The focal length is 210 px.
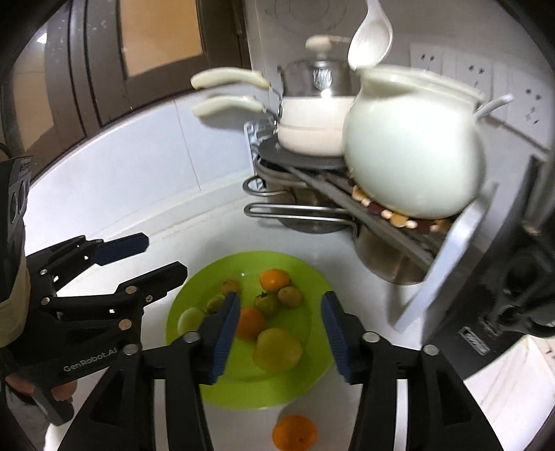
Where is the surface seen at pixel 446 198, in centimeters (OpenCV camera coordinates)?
(13.0, -3.1, 12.9)

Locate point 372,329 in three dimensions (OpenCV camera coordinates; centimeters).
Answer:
(11.3, 11.2, 22.8)

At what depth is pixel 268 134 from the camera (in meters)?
0.39

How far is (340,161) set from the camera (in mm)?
260

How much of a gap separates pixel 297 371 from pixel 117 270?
1.289 feet

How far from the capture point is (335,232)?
36.4cm

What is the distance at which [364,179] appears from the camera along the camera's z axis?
18.1cm

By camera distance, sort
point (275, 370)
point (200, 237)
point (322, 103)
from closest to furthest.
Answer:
point (275, 370)
point (322, 103)
point (200, 237)

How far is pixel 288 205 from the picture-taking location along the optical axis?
1.025 ft

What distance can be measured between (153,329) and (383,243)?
0.34 metres

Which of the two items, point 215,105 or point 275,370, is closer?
point 275,370

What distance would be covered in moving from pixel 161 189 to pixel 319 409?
0.46 meters

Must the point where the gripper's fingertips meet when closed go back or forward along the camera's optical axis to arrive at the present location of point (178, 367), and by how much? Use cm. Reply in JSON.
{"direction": "back", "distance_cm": 7.2}

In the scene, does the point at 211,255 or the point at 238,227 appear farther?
the point at 238,227

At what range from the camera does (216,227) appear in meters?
0.41

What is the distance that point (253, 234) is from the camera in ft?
1.25

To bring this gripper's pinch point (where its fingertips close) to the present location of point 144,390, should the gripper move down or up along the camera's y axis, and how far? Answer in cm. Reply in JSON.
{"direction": "down", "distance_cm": 1.7}

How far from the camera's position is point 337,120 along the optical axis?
0.785 ft

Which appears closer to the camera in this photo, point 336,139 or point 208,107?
point 336,139

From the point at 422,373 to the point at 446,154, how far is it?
139 mm

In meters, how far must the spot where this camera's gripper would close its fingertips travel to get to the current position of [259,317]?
0.11

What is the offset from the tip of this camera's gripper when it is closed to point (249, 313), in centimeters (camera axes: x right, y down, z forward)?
(-3.5, 4.5, 9.4)

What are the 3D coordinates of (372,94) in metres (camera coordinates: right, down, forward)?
(0.073, -0.114, 0.130)

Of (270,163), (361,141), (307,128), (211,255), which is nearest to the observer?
(361,141)

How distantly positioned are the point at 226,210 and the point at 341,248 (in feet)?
0.83

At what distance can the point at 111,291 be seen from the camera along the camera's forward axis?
0.30 metres

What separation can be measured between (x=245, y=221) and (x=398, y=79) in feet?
1.17
